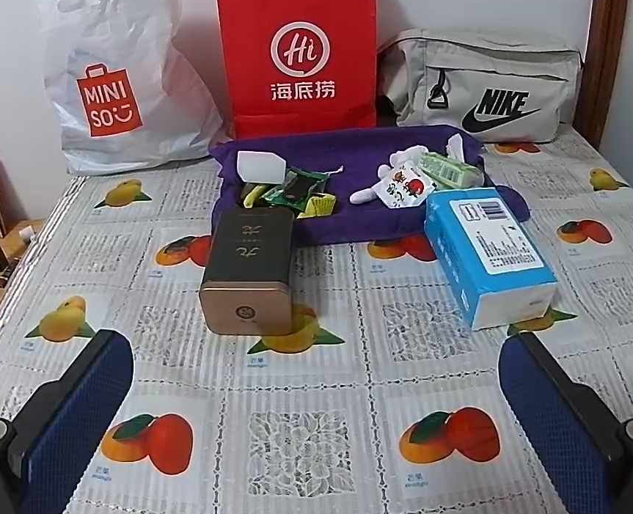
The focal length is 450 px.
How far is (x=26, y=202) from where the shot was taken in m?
0.85

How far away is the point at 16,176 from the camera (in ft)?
2.64

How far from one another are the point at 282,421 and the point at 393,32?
653 mm

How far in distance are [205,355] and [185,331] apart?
1.56 inches

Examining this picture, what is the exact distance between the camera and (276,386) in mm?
380

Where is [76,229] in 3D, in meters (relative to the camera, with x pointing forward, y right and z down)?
(0.548, -0.324, -0.031)

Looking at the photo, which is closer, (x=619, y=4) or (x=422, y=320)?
(x=422, y=320)

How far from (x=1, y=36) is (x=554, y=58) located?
3.291 ft

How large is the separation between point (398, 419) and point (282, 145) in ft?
1.41

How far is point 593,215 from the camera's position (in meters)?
0.54

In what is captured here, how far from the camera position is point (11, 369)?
1.228 ft

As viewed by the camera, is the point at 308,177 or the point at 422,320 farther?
the point at 308,177

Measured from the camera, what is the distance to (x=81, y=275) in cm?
48.1

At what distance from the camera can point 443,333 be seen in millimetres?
420

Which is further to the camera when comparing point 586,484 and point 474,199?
point 474,199

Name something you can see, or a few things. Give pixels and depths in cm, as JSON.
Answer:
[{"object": "grey Nike bag", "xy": [485, 98], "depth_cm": 64.3}, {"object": "small plush toy", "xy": [364, 196], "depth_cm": 56.1}, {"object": "red paper bag", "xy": [298, 50], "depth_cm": 60.2}, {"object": "white Miniso bag", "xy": [119, 80], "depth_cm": 52.2}, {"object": "blue tissue pack", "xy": [489, 256], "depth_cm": 41.1}, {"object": "fruit-print table", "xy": [295, 446], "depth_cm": 33.6}]

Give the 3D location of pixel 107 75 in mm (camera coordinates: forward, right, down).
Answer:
(517, -280, -234)

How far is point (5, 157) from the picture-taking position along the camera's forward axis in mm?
772
